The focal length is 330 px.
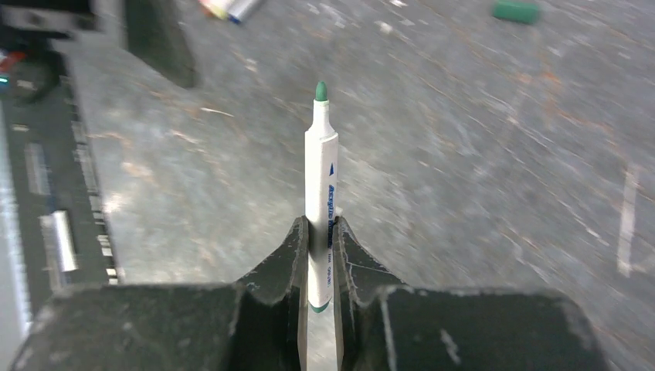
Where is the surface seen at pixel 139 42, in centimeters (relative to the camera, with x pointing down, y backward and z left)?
(-7.8, -17.8, 10.0)

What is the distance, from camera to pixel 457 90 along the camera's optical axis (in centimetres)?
25.3

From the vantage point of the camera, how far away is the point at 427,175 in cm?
24.9

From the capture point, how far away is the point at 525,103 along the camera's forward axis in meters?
0.237

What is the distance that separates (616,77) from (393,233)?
0.182 m

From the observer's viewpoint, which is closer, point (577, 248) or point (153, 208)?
point (577, 248)

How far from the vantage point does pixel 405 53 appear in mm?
272

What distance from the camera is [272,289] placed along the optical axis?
7.3 centimetres

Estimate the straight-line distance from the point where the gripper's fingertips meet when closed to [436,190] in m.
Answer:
0.127

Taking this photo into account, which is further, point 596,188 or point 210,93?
point 210,93

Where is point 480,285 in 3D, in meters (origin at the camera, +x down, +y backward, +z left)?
(0.067, -0.225, -0.105)

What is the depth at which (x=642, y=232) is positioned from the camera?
0.203m

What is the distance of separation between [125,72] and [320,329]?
345mm

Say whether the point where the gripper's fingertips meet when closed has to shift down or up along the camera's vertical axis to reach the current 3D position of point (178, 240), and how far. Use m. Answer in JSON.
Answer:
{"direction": "down", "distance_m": 0.033}

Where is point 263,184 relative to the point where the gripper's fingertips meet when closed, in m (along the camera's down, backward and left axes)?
(-0.019, -0.141, 0.052)

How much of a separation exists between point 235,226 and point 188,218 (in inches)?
2.07

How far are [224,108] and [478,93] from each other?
223mm

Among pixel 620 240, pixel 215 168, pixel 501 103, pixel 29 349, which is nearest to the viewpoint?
pixel 29 349

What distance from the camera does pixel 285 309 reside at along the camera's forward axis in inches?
2.40

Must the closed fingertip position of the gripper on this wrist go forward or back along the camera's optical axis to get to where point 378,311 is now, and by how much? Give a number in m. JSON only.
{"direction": "back", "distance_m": 0.107}

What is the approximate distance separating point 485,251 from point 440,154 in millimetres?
75

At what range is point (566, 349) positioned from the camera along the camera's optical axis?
31mm

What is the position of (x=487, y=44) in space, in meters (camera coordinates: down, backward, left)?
(-0.108, -0.253, -0.123)

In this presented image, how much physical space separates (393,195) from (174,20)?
179mm

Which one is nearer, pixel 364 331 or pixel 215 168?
pixel 364 331

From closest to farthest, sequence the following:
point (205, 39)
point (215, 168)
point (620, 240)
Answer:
point (620, 240)
point (215, 168)
point (205, 39)

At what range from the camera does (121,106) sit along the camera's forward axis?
364 millimetres
